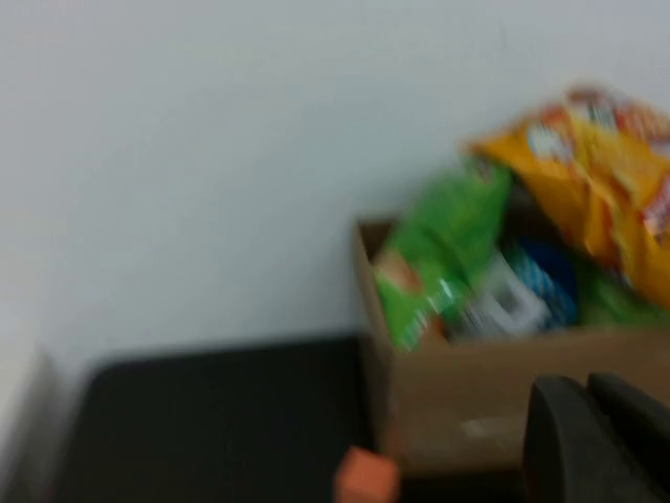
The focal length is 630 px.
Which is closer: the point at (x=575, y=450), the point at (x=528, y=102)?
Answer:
point at (x=575, y=450)
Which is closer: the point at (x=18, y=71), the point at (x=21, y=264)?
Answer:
point at (x=18, y=71)
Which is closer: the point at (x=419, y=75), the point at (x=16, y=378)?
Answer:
point at (x=419, y=75)
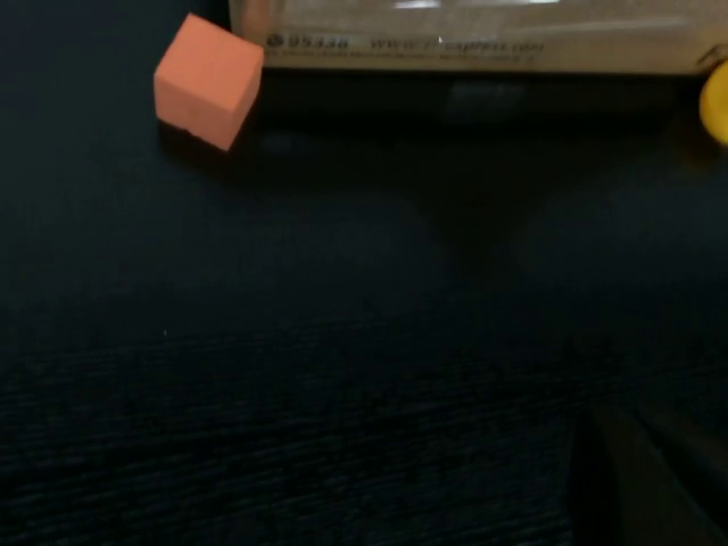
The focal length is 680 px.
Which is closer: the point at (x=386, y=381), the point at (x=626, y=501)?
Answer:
point at (x=626, y=501)
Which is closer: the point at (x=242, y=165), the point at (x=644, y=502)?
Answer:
point at (x=644, y=502)
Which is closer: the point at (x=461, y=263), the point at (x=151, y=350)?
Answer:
point at (x=151, y=350)
